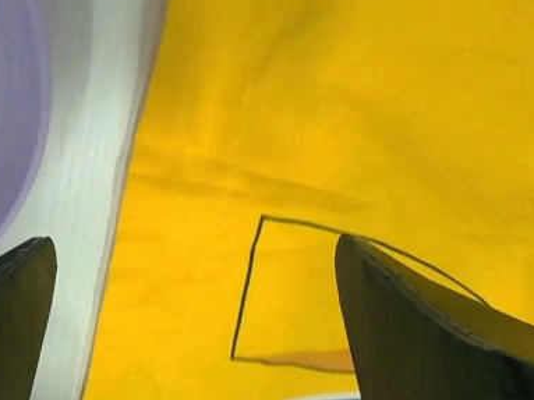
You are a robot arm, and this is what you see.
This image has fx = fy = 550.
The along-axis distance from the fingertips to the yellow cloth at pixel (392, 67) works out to 0.089 m.
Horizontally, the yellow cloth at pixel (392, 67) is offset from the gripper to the right.
